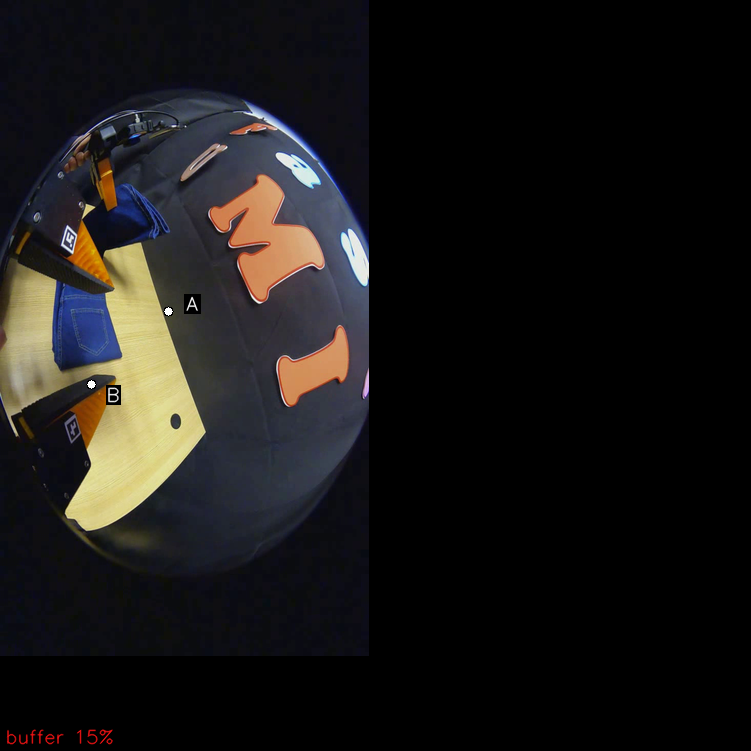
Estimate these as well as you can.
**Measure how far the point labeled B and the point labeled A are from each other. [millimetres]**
535

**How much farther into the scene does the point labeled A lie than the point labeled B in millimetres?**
522

